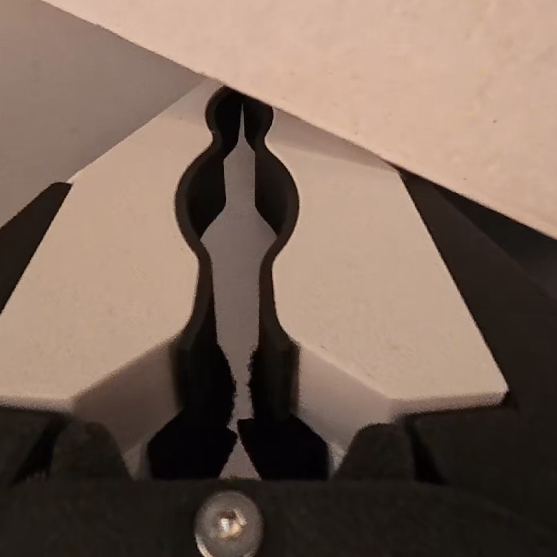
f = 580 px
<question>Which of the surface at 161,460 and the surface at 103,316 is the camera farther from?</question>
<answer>The surface at 161,460.</answer>
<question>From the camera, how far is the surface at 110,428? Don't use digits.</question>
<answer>Seventy-four millimetres.</answer>
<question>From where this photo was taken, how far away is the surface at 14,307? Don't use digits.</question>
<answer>Seventy-seven millimetres.</answer>
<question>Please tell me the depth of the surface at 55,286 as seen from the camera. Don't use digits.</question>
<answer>Seventy-nine millimetres.</answer>
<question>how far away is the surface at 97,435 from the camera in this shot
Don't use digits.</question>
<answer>Sixty-six millimetres.</answer>
